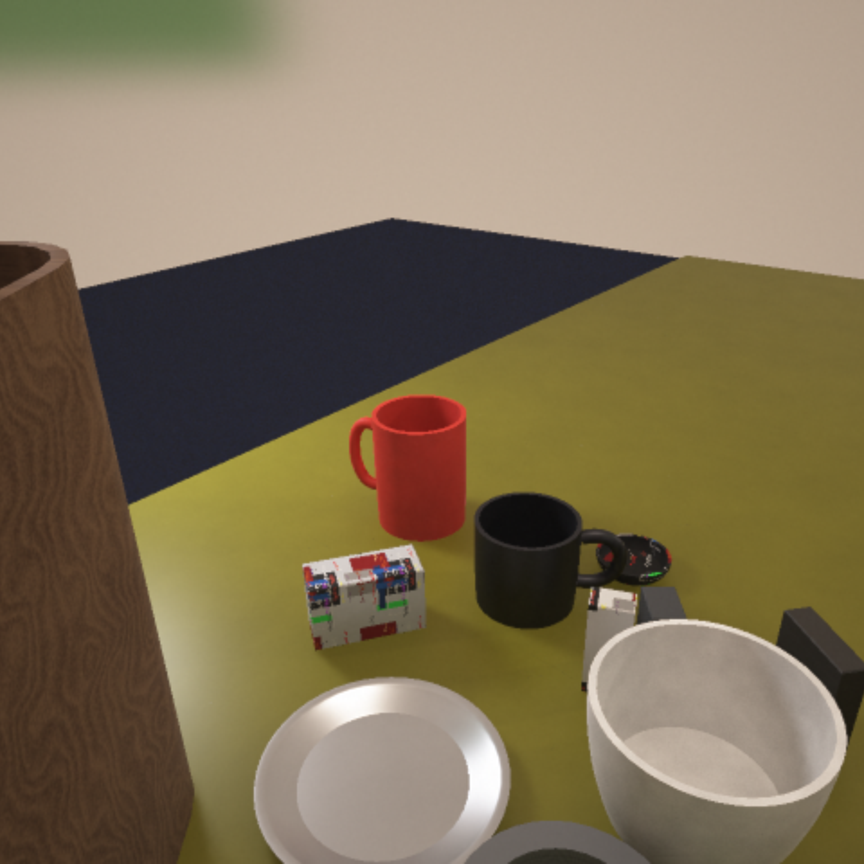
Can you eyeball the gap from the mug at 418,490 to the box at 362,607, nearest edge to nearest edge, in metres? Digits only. 0.07
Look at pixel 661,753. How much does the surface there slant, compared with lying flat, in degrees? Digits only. 0
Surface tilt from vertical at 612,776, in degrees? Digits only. 6
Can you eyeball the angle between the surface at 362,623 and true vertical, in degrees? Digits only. 0
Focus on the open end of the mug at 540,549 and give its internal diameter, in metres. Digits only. 0.07
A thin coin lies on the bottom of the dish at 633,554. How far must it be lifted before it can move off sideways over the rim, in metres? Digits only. 0.01
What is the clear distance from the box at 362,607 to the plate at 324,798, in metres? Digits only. 0.04
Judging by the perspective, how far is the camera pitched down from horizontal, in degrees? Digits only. 26
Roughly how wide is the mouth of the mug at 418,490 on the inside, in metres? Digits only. 0.07
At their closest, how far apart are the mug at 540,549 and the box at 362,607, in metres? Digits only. 0.04
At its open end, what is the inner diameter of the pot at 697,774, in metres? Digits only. 0.11
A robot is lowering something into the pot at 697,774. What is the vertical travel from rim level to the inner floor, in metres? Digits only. 0.07
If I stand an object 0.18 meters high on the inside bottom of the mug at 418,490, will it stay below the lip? Nope.
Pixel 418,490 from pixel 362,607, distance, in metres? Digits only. 0.12
